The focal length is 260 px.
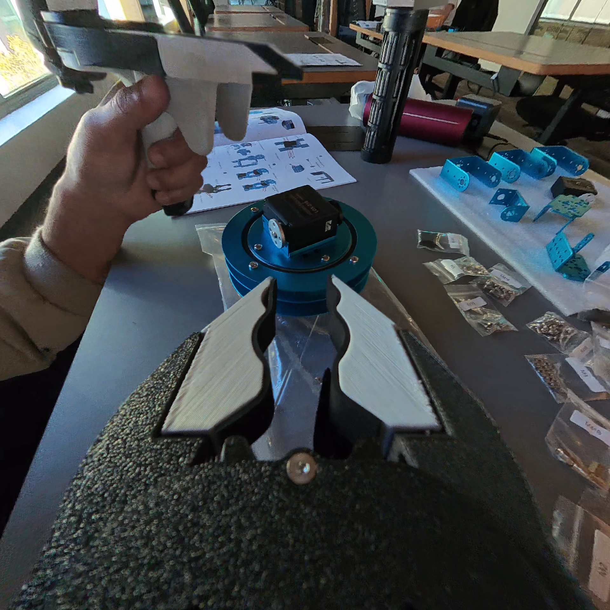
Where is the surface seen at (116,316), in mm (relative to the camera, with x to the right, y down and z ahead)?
(-177, 11, 240)

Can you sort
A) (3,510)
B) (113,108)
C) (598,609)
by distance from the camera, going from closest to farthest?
(598,609) < (113,108) < (3,510)

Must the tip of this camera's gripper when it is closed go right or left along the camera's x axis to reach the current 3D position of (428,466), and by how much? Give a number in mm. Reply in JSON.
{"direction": "right", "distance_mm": 27}

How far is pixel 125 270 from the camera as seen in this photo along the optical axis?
10.98 inches

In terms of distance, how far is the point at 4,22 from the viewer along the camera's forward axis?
201.7 cm

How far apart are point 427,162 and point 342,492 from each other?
0.548 metres

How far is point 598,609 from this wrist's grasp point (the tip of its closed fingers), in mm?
225

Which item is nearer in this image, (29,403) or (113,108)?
(113,108)

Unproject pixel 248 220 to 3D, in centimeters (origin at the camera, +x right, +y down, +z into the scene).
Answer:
(-4.7, -7.0, 21.1)

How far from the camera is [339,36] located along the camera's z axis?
3474 mm

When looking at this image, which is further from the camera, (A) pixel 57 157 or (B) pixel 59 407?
(A) pixel 57 157

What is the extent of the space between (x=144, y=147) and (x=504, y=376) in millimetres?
348

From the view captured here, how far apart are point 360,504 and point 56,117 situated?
10.411 ft

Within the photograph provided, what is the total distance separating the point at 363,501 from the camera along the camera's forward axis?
47mm

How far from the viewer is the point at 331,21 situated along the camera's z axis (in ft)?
10.991

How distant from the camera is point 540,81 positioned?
121.1 centimetres

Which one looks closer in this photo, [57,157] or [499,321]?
[499,321]

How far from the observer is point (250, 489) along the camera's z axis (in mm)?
48

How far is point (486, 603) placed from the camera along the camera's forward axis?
0.120 feet

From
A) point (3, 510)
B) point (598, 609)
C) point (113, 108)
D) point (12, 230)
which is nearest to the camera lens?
point (598, 609)

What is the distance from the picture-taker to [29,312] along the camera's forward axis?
0.823 ft

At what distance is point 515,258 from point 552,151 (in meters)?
0.315

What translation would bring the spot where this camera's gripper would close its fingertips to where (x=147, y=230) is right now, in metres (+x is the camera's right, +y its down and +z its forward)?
(-0.199, -0.079, 0.173)

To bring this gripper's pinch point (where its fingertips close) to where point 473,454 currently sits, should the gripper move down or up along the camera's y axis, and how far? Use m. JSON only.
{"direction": "down", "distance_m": 0.049}

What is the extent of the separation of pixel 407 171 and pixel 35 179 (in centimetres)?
246.6

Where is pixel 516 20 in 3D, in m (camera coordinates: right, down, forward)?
(2.984, -4.017, 3.618)

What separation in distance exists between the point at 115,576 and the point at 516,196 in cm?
47.9
